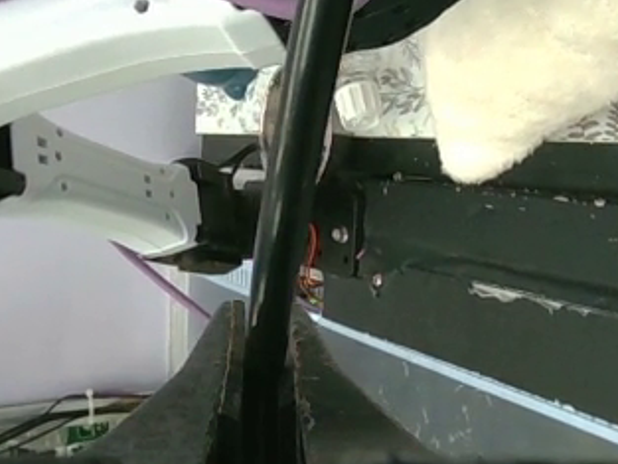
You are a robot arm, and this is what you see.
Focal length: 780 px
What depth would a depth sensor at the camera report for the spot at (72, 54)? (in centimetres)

28.7 cm or so.

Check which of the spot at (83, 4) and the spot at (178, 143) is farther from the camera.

The spot at (178, 143) is farther.

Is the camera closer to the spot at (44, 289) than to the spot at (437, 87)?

No

